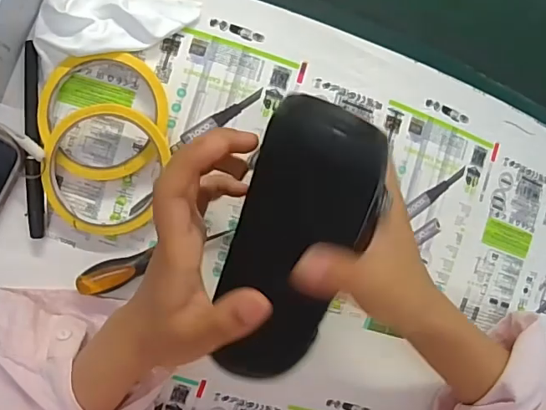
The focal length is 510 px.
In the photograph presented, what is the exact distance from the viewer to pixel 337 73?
1.247 feet

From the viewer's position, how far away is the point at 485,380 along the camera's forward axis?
33.4 centimetres

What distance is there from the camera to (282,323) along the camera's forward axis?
28.1 centimetres

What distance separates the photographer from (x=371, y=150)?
253 mm

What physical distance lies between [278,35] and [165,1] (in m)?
0.087

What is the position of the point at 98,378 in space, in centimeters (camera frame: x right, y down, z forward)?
(-10.4, 10.7, 28.8)

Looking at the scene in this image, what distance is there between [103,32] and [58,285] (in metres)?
0.187

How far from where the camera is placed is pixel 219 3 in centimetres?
35.8

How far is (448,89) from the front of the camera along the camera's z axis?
0.394 metres

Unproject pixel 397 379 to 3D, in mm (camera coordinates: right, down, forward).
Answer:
(110, 145, 409)

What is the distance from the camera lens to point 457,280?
0.412 metres

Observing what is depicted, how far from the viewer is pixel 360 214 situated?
0.835ft

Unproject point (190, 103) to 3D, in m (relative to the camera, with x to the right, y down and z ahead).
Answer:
(-0.059, -0.074, 0.363)

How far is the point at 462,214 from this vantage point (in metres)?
0.407
